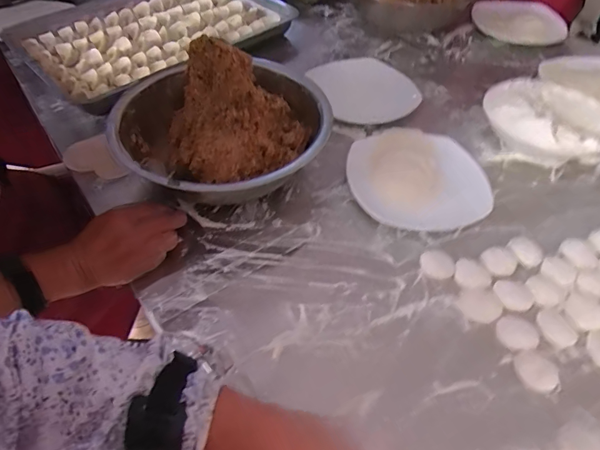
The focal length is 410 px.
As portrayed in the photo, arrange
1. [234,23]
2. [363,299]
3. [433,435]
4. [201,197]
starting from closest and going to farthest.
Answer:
[433,435] → [363,299] → [201,197] → [234,23]

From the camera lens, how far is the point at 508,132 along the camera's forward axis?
1.921 ft

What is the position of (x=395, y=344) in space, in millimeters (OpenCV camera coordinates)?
(97, 123, 429)

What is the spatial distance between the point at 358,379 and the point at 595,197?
0.43m

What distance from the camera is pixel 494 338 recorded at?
437 mm

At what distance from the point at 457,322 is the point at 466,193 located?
18.1 cm

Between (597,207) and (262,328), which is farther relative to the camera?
(597,207)

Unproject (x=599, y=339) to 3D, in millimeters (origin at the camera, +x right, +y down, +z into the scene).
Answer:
(304, 117, 442)

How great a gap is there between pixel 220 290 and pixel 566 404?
35.4cm

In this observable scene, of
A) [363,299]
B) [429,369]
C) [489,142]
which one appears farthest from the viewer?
[489,142]

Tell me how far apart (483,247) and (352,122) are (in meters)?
0.28

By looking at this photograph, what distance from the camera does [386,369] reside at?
1.347 ft

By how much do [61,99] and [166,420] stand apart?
59.1cm

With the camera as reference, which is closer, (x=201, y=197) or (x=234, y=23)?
(x=201, y=197)

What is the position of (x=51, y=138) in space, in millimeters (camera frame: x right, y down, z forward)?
(-430, -150, 681)

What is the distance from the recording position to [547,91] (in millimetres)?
662

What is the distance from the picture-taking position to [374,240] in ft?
1.69

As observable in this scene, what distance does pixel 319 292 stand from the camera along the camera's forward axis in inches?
18.22

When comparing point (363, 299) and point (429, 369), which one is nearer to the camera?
point (429, 369)

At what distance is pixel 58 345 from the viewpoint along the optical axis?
0.825 feet

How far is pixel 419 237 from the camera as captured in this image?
0.52 m

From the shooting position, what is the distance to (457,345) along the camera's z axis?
431mm

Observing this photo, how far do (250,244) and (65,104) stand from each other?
0.41 m
